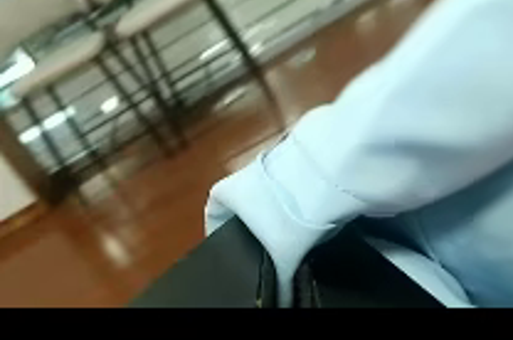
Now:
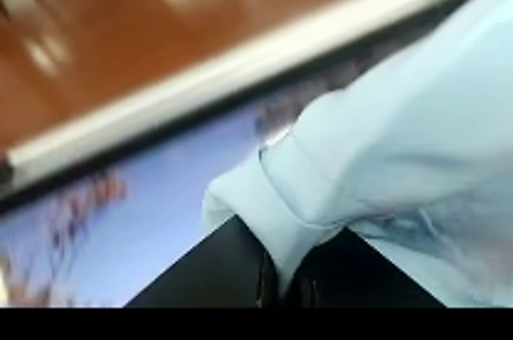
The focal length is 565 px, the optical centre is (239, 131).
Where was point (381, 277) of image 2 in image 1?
on the gripper
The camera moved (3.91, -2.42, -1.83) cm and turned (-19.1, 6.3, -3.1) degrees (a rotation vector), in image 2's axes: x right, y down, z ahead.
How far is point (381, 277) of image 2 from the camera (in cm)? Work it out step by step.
In image 1: it moves with the camera, so can't triangulate
Estimated depth ~ 11.3 cm
